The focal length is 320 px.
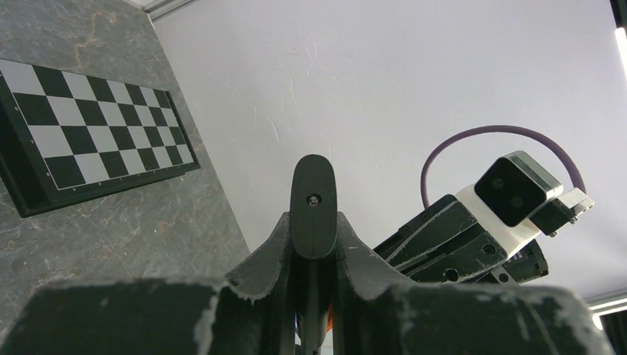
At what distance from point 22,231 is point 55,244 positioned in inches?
1.35

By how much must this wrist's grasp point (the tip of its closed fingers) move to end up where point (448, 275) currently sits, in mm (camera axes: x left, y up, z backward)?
(-87, -45, -58)

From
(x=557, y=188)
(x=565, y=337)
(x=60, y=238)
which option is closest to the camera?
(x=565, y=337)

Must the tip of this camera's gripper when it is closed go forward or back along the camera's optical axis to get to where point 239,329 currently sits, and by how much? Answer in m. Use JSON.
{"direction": "back", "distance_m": 0.104}

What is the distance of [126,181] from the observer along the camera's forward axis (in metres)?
0.424

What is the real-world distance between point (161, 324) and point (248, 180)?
0.784 metres

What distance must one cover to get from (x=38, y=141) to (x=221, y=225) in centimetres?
41.1

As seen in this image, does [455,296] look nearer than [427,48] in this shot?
Yes

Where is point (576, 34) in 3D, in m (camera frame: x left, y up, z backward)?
(-0.552, 0.309, -0.678)

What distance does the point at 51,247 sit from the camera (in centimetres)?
33.9

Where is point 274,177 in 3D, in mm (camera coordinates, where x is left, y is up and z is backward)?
(109, 2, -795)

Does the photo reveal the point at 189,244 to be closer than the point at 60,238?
No

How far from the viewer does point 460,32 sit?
70.1 centimetres

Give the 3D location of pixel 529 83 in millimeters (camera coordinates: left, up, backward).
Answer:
(-468, 210, -703)

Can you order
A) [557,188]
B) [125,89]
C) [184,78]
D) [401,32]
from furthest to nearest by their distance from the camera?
[184,78] → [401,32] → [125,89] → [557,188]

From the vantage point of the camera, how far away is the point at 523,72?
27.59 inches

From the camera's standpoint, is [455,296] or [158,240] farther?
[158,240]

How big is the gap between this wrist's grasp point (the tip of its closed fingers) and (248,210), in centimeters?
68.8

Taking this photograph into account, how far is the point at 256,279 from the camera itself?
0.076 m

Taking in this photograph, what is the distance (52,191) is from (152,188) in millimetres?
205

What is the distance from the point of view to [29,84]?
33.9 centimetres

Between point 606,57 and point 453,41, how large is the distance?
1.057 ft

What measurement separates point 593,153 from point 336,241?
869 mm

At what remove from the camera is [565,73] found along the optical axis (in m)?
0.692

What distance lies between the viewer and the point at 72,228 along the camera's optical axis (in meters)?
0.369

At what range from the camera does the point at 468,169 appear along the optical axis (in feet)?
2.459

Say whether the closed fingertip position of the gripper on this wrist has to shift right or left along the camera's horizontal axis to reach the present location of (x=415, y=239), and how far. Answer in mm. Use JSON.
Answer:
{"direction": "right", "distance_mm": 68}
